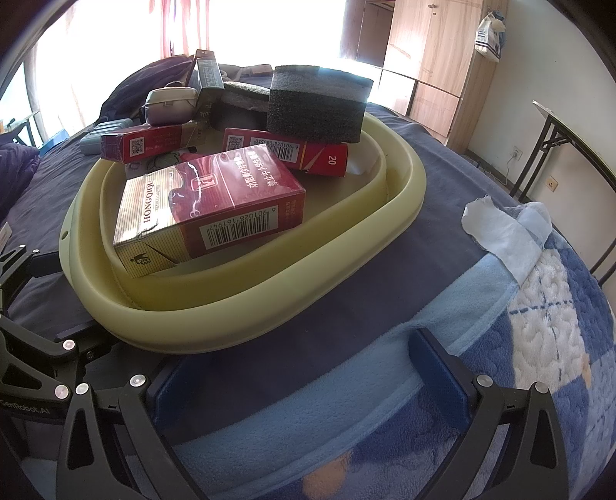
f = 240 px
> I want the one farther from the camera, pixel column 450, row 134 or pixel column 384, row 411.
pixel column 450, row 134
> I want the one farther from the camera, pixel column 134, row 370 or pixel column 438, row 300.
pixel column 438, row 300
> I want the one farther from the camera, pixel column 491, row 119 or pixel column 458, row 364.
pixel column 491, row 119
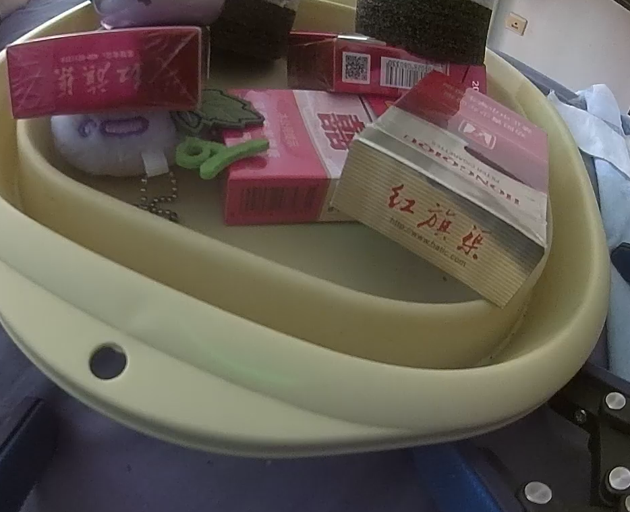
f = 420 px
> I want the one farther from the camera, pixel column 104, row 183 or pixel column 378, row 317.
pixel column 104, row 183
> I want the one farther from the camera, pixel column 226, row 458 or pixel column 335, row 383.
pixel column 226, row 458
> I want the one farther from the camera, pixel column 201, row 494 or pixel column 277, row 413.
pixel column 201, row 494
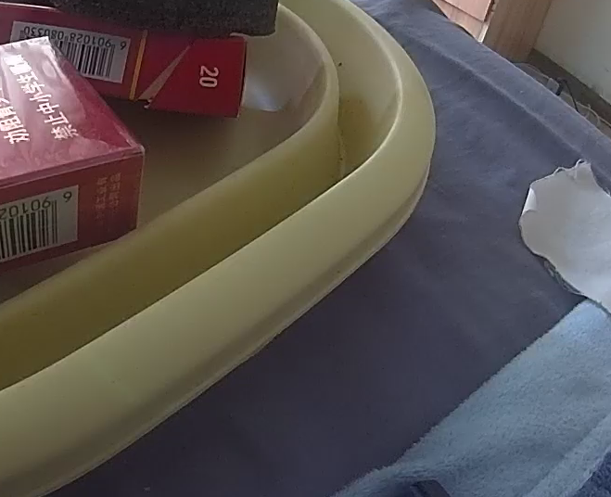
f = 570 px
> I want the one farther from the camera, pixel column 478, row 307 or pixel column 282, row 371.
pixel column 478, row 307
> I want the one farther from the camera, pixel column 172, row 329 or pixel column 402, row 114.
pixel column 402, row 114
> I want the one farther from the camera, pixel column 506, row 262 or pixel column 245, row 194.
pixel column 506, row 262
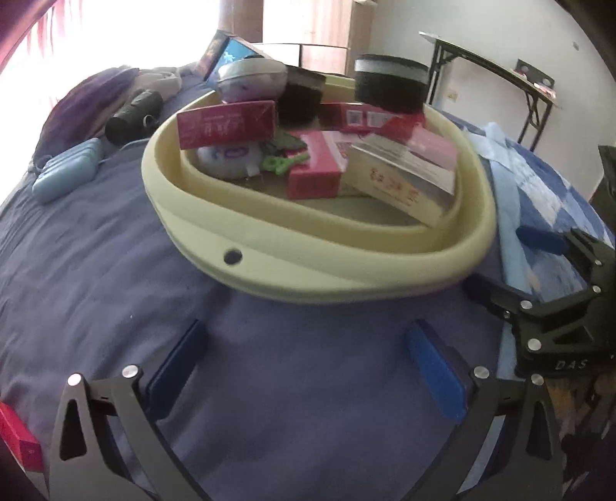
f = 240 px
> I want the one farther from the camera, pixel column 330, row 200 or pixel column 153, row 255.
pixel column 330, row 200
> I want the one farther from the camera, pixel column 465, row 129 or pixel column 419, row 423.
pixel column 465, row 129
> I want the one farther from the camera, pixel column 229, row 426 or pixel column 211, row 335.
pixel column 211, row 335
